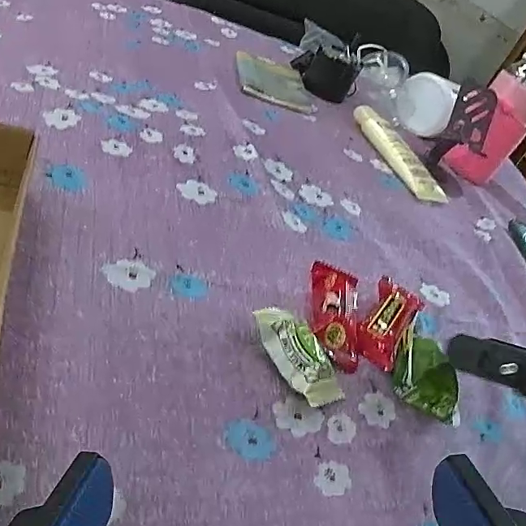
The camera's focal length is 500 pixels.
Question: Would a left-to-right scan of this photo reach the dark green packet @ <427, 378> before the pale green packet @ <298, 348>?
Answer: No.

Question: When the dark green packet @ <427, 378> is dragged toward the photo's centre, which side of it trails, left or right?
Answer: Right.

